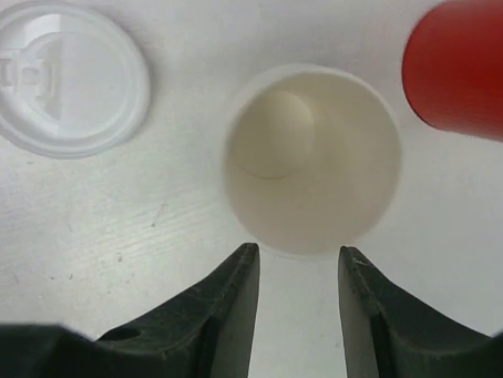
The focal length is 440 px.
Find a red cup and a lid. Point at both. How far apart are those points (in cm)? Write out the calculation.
Red cup: pixel (476, 64), depth ≈ 26.0 cm
Lid: pixel (62, 81), depth ≈ 26.8 cm
Difference across the image ≈ 25.4 cm
Depth difference = 26.8 − 26.0 = 0.8 cm
Distance = √(difference across the image² + depth difference²) = √(25.4² + 0.8²) = 25.4 cm
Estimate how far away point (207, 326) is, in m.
0.08
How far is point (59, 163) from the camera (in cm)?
29.8
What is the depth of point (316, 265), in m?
0.38
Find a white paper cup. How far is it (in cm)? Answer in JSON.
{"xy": [311, 172], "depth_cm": 31.1}
